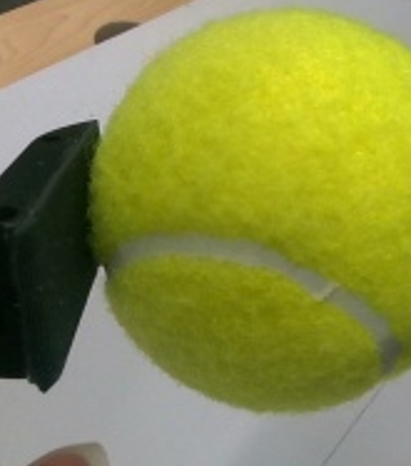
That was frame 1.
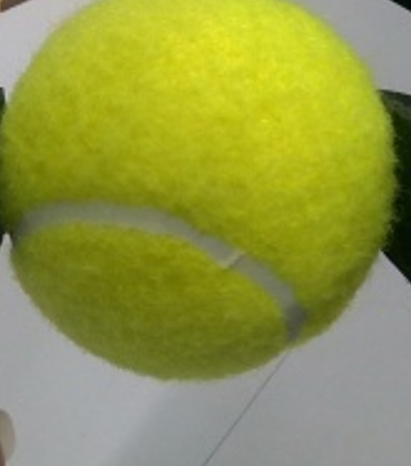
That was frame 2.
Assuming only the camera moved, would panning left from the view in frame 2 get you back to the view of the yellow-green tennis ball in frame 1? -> yes
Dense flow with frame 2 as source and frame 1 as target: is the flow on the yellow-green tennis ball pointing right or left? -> right
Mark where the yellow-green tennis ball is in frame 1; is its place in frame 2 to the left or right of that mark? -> left
